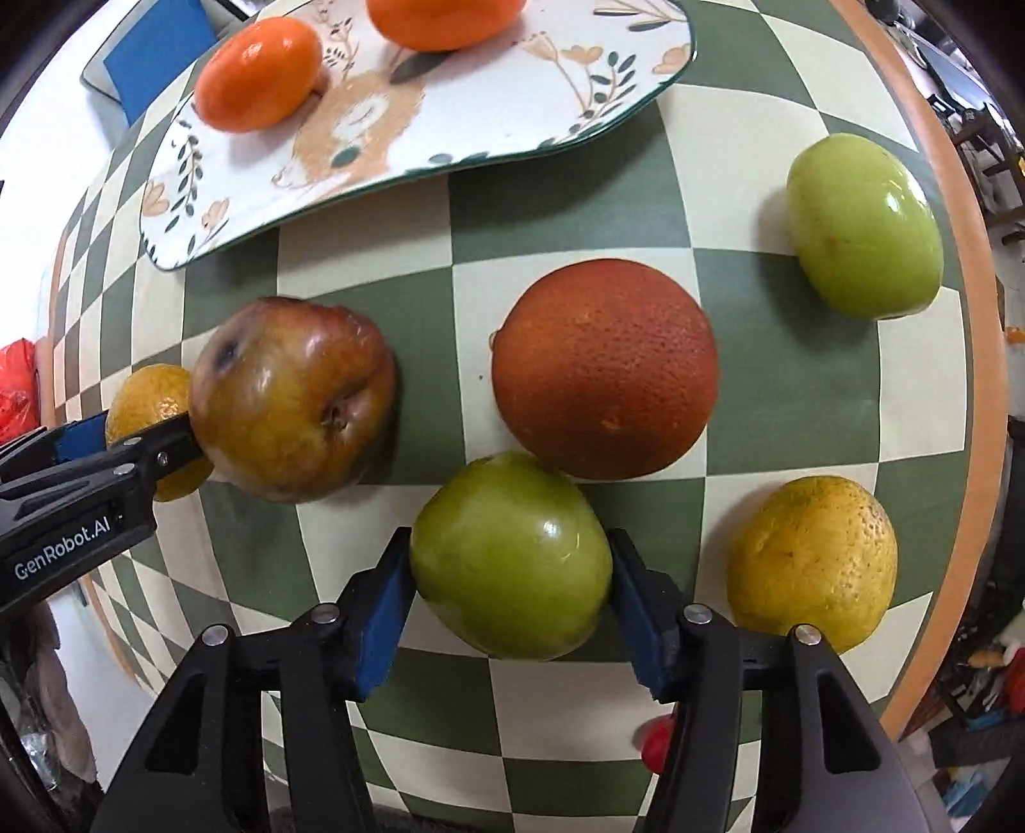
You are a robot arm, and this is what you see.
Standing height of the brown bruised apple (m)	0.063
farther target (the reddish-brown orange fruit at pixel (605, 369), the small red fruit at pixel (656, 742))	small red fruit
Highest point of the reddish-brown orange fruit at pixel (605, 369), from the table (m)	0.048
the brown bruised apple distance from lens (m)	0.081
